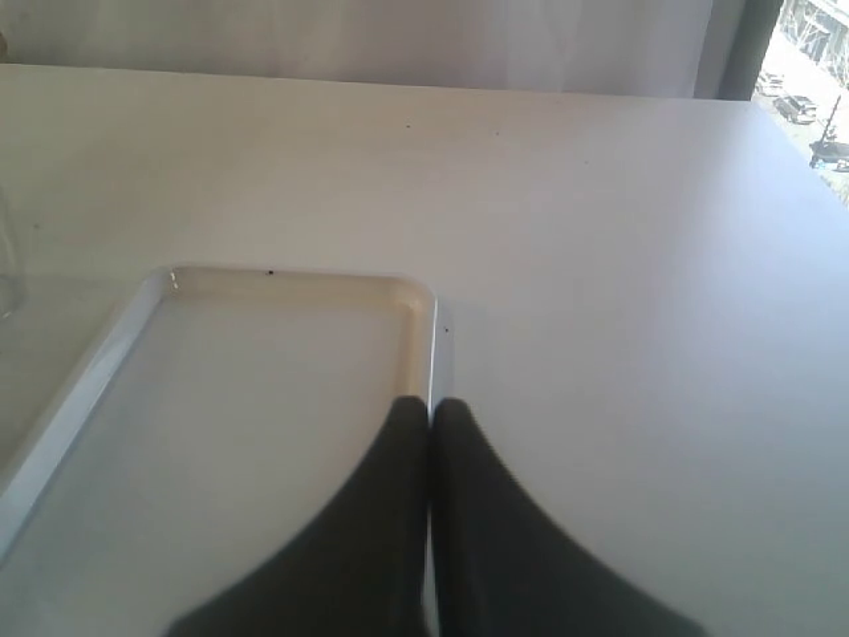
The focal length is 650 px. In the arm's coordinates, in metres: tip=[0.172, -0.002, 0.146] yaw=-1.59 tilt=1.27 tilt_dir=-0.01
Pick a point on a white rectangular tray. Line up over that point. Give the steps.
White rectangular tray: pixel (279, 278)
Spot straight below the gripper: below the picture
Error right in the picture ≈ -0.091 m
Error up in the picture ≈ 0.257 m
Picture right, in the arm's axes = (cos(yaw), sin(yaw)) = (cos(-1.59), sin(-1.59)) = (-0.019, -1.000)
Picture up, in the arm's axes = (-sin(yaw), cos(yaw)) = (1.000, -0.019)
Move = error right × picture right + error up × picture up = -0.091 × (-0.019, -1.000) + 0.257 × (1.000, -0.019) = (0.259, 0.086) m
New position = tip + move = (0.172, -0.002) + (0.259, 0.086) = (0.431, 0.084) m
Length of the move = √(0.259² + 0.086²) = 0.273 m
Lined up before the move (within 0.02 m)? 0.273 ≥ 0.02, so no
